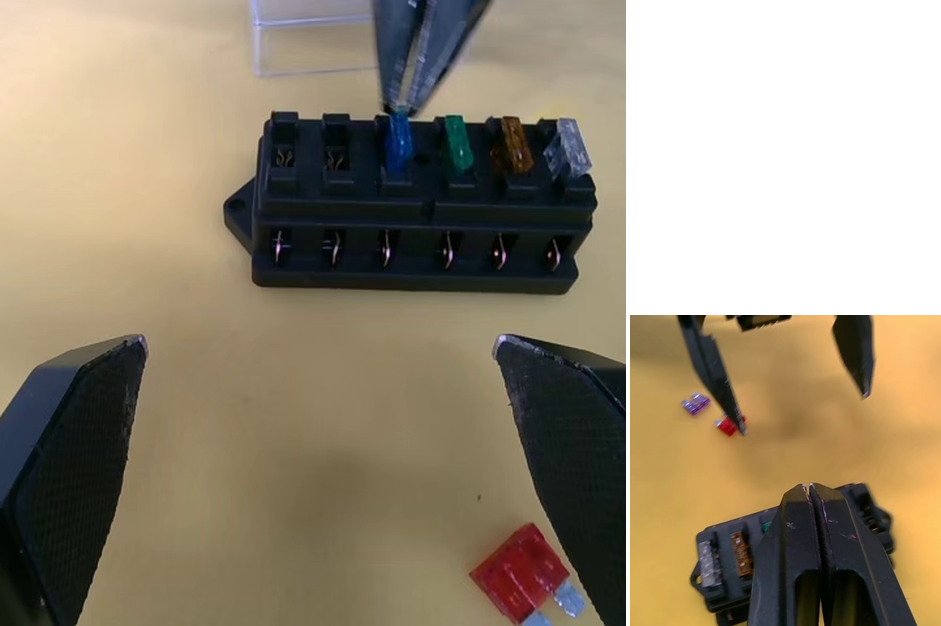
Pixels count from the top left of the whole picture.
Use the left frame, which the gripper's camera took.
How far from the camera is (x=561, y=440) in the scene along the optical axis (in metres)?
0.084

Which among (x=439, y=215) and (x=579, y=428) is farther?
(x=439, y=215)

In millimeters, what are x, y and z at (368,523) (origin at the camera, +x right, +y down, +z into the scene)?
(13, 49, 123)

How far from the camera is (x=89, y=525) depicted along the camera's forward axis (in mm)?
71

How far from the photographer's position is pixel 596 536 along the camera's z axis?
75 millimetres

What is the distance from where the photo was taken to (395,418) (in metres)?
0.138

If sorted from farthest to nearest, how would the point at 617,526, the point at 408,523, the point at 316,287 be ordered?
the point at 316,287, the point at 408,523, the point at 617,526

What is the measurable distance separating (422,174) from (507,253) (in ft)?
0.115

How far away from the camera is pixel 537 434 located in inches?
3.63

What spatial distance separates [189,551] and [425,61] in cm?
12.8

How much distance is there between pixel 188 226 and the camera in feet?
0.580

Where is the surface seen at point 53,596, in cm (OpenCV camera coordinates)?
(-3.2, 3.5, 6.1)

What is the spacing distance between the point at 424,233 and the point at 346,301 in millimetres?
31

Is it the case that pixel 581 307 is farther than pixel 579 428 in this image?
Yes

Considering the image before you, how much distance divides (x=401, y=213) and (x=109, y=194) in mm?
103

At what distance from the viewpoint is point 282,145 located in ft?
0.524

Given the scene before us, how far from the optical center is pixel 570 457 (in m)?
0.082
